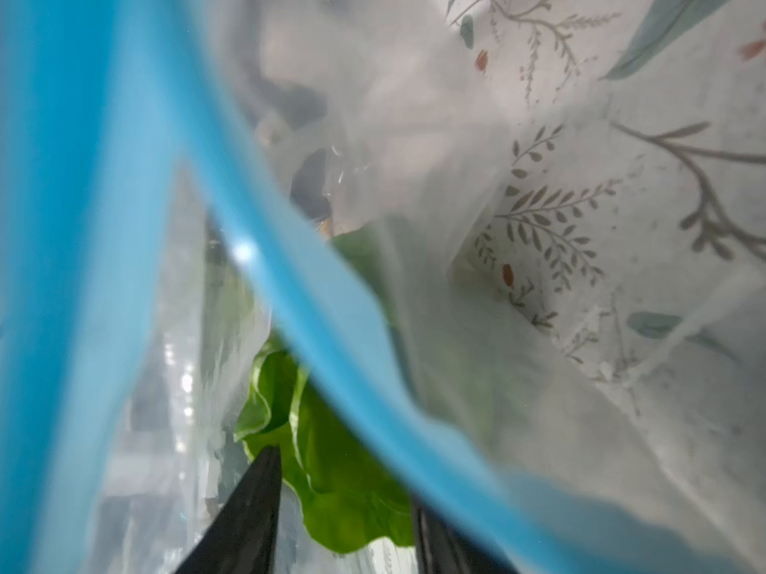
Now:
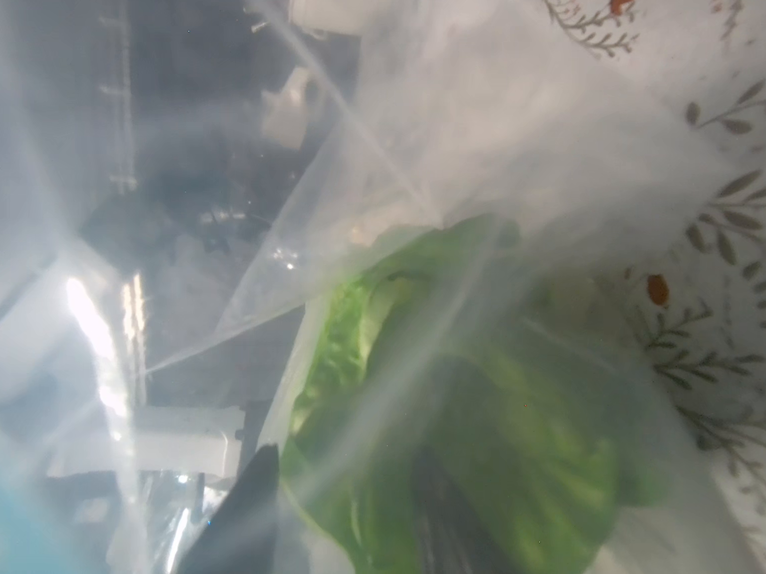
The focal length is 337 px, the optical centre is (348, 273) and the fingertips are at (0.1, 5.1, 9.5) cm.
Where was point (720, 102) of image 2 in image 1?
[527, 140]
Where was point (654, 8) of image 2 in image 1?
[494, 75]
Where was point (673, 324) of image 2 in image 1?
[517, 298]
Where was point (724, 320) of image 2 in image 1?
[539, 290]
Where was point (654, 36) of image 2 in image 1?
[496, 94]
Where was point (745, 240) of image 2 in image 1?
[544, 233]
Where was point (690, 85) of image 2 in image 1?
[514, 128]
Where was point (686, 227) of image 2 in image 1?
[517, 227]
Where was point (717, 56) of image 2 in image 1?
[524, 110]
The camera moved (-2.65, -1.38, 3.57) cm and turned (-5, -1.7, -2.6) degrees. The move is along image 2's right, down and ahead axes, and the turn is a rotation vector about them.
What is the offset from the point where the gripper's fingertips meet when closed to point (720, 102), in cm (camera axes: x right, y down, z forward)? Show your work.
Match in image 1: (527, 140)
Lens distortion: small
Corrected for the turn = (527, 140) rotated by (5, 1.7, 2.6) degrees = (554, 111)
Parallax in x = 554 - 720 = -166 px
Pixels from centre = 554 - 348 = 206 px
Depth = (focal length · move right - pixels from centre · move ahead) / parallax = (337 · (-2.65) - 206 · 3.57) / (-166) = (-893.05 - 735.42) / (-166) = -1628.47 / (-166) = 9.8 cm
Right of the camera ≈ 10.9 cm
Down from the camera ≈ -4.6 cm
From the fingertips = (right, down, depth) - fingertips = (10.9, -4.6, 9.8) - (0.1, 5.1, 9.5) = (10.8, -9.7, 0.3) cm
Between the fingers? no
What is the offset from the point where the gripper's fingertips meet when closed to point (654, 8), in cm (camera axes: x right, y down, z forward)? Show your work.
Match in image 1: (494, 75)
Lens distortion: small
Corrected for the turn = (494, 75) rotated by (5, 1.7, 2.6) degrees = (525, 38)
Parallax in x = 525 - 654 = -129 px
Pixels from centre = 525 - 348 = 177 px
Depth = (focal length · move right - pixels from centre · move ahead) / parallax = (337 · (-2.65) - 177 · 3.57) / (-129) = (-893.05 - 631.89) / (-129) = -1524.94 / (-129) = 11.8 cm
Right of the camera ≈ 10.8 cm
Down from the camera ≈ -8.6 cm
From the fingertips = (right, down, depth) - fingertips = (10.8, -8.6, 11.8) - (0.1, 5.1, 9.5) = (10.7, -13.7, 2.3) cm
Between the fingers? no
